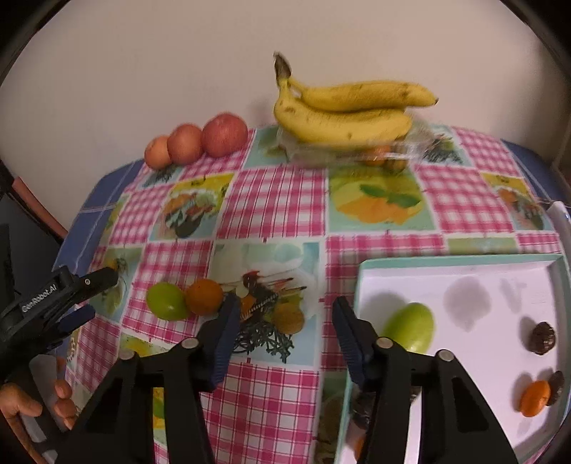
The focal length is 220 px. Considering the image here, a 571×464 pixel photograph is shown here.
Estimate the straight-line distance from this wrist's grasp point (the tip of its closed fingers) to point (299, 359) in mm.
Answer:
67

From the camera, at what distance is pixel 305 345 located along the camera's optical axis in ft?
0.551

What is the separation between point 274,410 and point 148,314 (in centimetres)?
17.6

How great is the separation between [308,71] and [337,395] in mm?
420

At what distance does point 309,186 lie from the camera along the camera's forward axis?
0.253 metres

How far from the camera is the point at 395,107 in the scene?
0.206 m

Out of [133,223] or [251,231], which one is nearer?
[251,231]

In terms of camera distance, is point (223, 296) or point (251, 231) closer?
point (223, 296)

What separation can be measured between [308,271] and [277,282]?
31mm

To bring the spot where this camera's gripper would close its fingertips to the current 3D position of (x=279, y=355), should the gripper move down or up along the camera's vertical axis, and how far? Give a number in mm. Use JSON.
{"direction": "down", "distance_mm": 56}

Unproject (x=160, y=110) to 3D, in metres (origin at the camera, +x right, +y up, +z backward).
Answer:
(-0.262, 0.286, -0.344)

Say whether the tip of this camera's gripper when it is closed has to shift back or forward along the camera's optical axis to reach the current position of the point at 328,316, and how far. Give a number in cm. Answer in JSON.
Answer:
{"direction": "forward", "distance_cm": 4.8}

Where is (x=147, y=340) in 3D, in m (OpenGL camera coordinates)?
(-0.154, -0.108, -0.196)

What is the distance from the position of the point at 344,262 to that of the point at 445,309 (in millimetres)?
105

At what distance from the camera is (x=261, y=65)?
270 millimetres

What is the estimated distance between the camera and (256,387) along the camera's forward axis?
15.6 centimetres

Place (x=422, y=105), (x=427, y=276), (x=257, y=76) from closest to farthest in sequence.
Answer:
1. (x=427, y=276)
2. (x=422, y=105)
3. (x=257, y=76)

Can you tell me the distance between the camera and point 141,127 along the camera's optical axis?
0.377 meters

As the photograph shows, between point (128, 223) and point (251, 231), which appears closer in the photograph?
point (251, 231)

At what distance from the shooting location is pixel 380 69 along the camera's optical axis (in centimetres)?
23.8

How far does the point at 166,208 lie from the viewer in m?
0.293

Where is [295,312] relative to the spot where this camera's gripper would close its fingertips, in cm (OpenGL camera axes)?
(0.7, -1.6, -3.6)

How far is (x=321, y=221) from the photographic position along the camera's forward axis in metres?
0.219

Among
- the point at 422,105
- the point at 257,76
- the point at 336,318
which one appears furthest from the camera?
the point at 257,76

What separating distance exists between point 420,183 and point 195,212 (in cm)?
28.8

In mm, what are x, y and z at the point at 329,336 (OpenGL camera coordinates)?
(37, -75, -168)

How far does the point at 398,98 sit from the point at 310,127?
12.1cm
